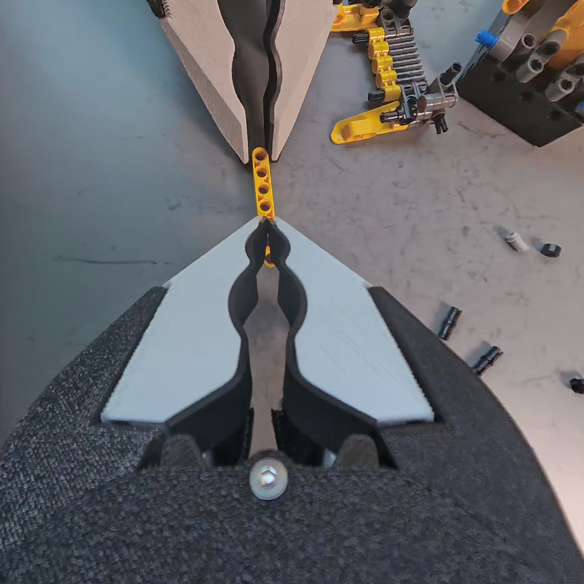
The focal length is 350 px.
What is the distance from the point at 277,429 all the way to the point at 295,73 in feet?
0.49

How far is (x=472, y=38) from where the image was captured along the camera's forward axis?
0.592 feet

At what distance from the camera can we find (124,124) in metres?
0.15

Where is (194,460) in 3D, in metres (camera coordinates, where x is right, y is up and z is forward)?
(-0.016, -0.027, 0.059)

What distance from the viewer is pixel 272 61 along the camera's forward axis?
0.13 metres

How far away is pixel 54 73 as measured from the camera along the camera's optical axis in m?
0.15

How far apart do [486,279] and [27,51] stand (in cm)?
24.7

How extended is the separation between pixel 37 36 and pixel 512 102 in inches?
9.11

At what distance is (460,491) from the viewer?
0.06 metres

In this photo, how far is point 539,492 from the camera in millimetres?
60

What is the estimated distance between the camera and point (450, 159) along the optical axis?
17.7 cm

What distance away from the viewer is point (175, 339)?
8.0cm

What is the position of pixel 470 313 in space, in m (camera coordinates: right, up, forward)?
(0.086, -0.009, 0.176)

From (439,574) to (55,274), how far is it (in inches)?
6.37

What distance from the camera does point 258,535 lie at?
50 millimetres

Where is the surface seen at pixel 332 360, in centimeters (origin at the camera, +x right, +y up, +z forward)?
(0.8, -1.4, 7.7)

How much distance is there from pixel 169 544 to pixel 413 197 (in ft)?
0.55
